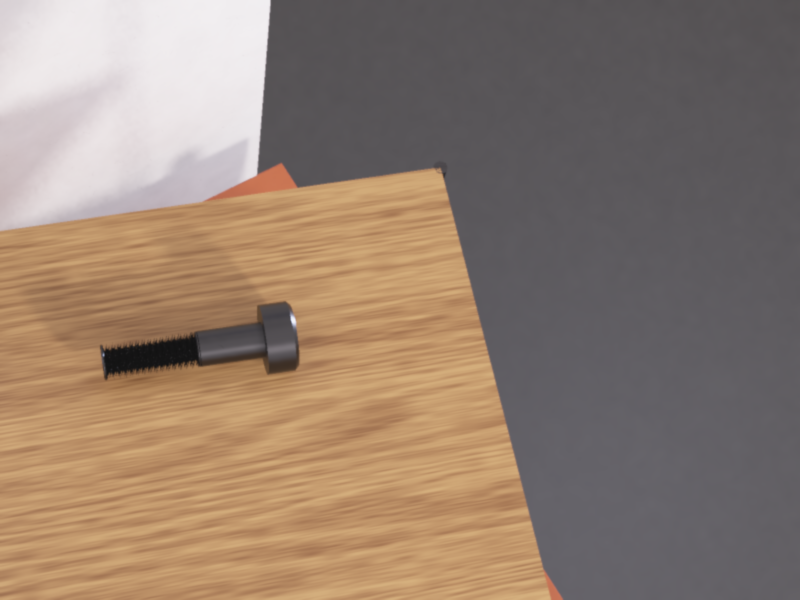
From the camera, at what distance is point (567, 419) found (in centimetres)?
225.2

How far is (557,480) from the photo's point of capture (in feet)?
7.269

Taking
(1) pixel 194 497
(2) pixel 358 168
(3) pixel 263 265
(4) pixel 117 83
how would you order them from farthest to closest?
1. (2) pixel 358 168
2. (4) pixel 117 83
3. (3) pixel 263 265
4. (1) pixel 194 497

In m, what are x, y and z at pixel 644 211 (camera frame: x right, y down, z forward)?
(0.365, -0.132, 2.397)

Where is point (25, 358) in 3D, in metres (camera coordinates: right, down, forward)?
(-0.201, 0.031, 0.862)

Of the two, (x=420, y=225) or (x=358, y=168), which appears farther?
(x=358, y=168)

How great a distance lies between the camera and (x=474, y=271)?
2.325 meters

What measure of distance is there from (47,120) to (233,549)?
24.78 inches

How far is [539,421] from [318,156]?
510 millimetres

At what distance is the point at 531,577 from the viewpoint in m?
0.847

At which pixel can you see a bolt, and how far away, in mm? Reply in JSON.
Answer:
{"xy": [216, 346], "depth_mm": 847}

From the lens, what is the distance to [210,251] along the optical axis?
2.949ft

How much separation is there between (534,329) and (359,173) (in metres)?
0.347

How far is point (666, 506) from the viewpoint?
7.281 feet

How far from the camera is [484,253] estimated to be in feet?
7.673

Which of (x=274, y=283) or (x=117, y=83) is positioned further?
(x=117, y=83)

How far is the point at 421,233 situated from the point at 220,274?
0.117 meters

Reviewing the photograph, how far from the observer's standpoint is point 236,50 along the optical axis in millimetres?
1436
